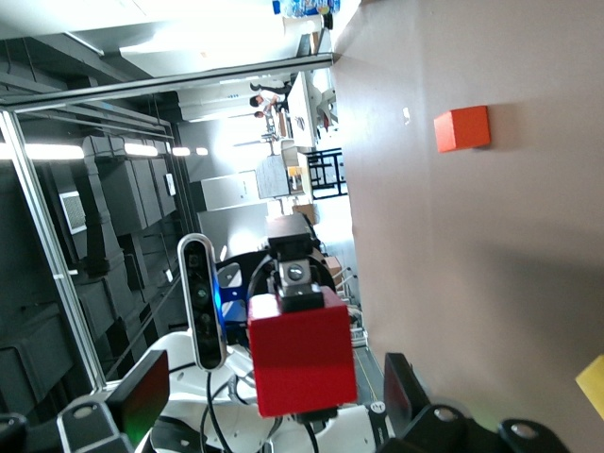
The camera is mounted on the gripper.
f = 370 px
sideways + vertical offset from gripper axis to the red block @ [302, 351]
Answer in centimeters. To center the red block @ [302, 351] on the tool axis, the gripper moves 1.0 cm right and 2.1 cm down.
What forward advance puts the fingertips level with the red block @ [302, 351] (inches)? About 2.1 in along the axis.
